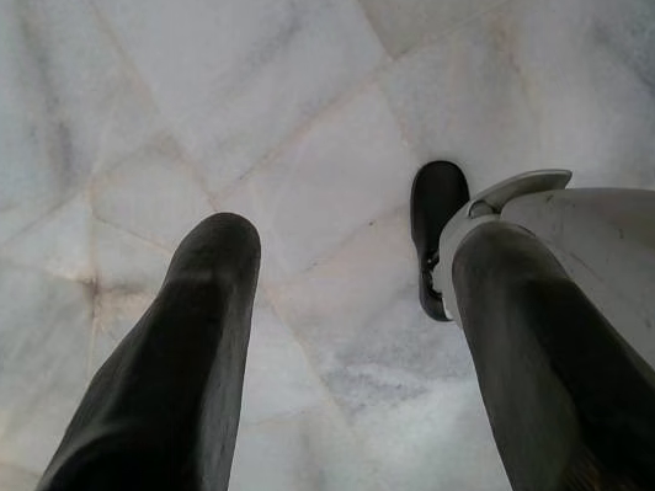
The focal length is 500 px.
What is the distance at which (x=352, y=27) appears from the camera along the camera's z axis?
0.594 meters

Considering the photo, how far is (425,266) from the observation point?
0.607m

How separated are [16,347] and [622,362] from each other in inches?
33.21

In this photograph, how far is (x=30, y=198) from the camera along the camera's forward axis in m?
0.689

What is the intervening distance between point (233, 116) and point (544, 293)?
60.2cm

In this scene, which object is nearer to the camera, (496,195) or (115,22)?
(496,195)

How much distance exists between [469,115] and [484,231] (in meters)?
0.536

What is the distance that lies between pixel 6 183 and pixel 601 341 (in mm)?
798

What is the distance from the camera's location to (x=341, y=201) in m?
0.630

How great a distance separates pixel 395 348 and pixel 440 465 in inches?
6.70

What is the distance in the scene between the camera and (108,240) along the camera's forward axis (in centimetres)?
68.1

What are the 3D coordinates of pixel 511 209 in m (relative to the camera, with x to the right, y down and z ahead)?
(0.102, -0.020, 0.279)

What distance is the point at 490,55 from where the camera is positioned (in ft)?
1.905

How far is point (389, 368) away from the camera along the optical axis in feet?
2.160

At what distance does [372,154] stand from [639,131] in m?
0.311

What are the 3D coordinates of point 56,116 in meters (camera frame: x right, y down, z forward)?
(-0.367, -0.175, 0.662)

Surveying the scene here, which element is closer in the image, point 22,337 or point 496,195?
point 496,195

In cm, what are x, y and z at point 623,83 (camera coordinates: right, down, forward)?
(34.2, -18.8, 57.0)

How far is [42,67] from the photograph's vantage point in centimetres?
65.3

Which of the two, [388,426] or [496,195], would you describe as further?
[388,426]

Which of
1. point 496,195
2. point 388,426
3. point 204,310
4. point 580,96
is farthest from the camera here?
point 388,426

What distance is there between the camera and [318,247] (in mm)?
645

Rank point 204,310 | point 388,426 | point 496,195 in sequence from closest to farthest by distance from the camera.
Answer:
point 204,310 < point 496,195 < point 388,426
